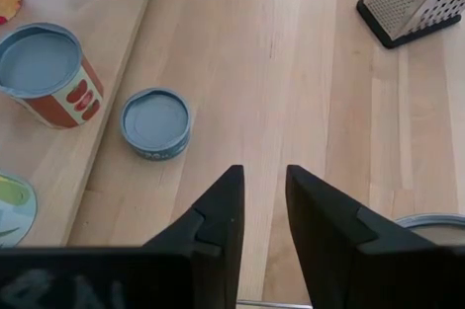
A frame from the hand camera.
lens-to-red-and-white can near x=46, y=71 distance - 234 millimeters
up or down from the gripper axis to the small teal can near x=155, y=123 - Down
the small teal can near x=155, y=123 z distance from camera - 300 millimeters
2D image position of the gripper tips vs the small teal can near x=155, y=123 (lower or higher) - Lower
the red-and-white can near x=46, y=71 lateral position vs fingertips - 151 millimeters left
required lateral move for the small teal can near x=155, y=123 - Left
